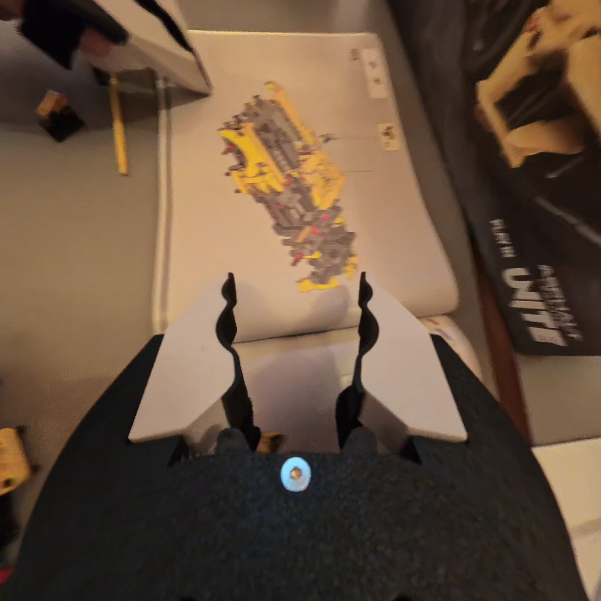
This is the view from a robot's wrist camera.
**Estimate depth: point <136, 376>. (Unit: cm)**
7.5 cm

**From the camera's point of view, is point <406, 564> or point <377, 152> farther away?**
Point <377, 152>

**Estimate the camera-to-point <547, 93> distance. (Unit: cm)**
14.2 cm

